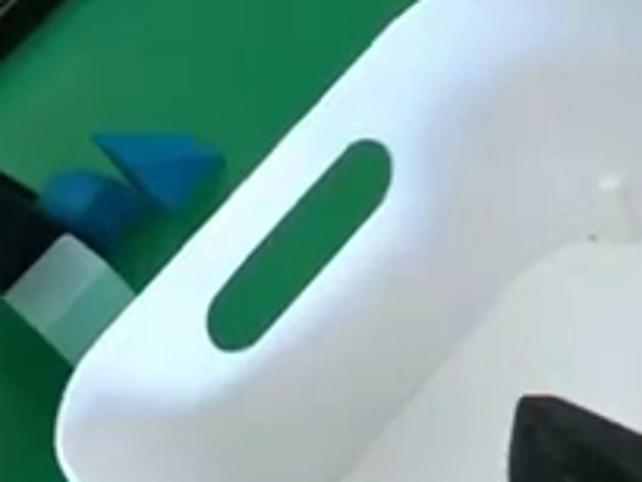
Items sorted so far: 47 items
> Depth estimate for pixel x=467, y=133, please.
9.1 in
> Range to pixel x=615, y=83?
8.6 in
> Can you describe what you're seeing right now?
I see the corner of a white plastic container with a handle slot, resting on a green surface with blue pieces and a pale block-like object next to it.
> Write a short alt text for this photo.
A white plastic container with a slotted handle sits on a green surface beside a few small blue objects.
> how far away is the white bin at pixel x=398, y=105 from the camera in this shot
8.7 in
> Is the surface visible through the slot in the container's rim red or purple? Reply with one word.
Green
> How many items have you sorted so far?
I have sorted 47 items so far.
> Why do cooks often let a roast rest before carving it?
Resting lets the juices settle back through the meat, so less of them run out when it is cut.
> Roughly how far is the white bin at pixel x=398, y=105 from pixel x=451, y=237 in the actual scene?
1.4 in
